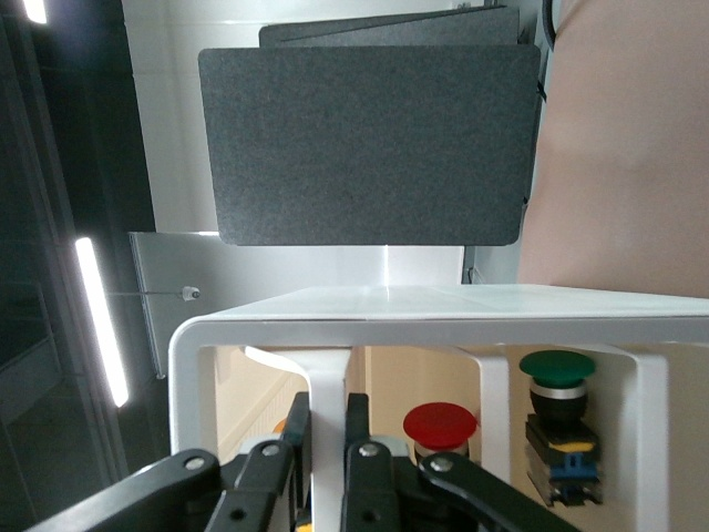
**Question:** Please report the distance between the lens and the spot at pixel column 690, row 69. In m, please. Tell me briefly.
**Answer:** About 0.285 m from the camera.

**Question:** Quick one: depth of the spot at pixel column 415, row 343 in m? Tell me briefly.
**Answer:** The depth is 0.177 m.

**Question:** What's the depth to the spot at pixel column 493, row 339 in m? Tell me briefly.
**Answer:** Maybe 0.175 m.

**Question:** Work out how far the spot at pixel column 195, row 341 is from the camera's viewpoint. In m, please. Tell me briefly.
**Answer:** That's 0.181 m.

